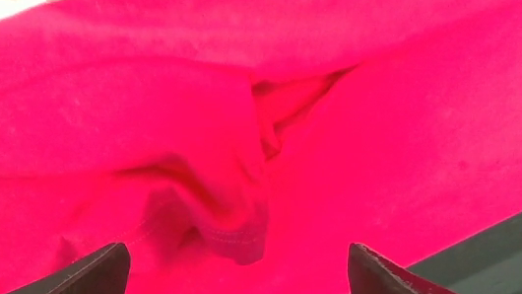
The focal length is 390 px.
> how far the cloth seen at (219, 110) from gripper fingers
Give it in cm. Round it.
7 centimetres
